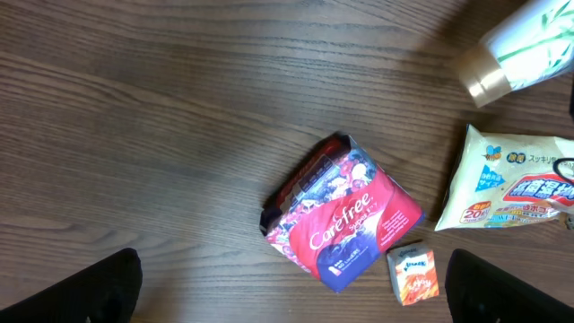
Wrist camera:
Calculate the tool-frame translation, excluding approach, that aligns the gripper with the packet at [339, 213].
right: 4.9 cm, down: 9.4 cm
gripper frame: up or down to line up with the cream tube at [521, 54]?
up
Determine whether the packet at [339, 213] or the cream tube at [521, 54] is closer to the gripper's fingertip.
packet
